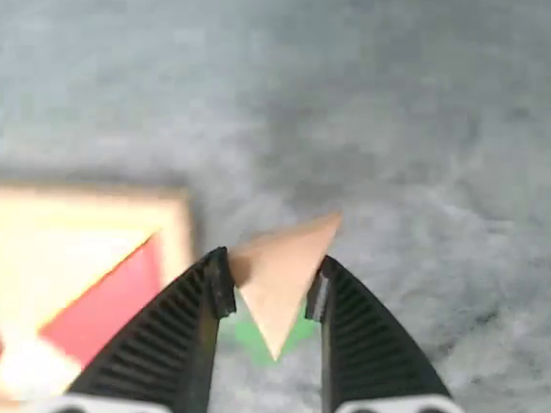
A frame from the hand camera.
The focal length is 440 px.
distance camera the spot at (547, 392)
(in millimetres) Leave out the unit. 178
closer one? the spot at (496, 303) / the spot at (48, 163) spot at (48, 163)
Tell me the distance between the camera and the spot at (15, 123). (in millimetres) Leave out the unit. 126
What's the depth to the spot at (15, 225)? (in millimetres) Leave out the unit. 136
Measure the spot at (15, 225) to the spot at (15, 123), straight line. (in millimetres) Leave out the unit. 32
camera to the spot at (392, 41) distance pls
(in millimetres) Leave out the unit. 108
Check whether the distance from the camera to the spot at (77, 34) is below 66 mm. no
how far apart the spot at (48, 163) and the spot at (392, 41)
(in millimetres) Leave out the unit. 104
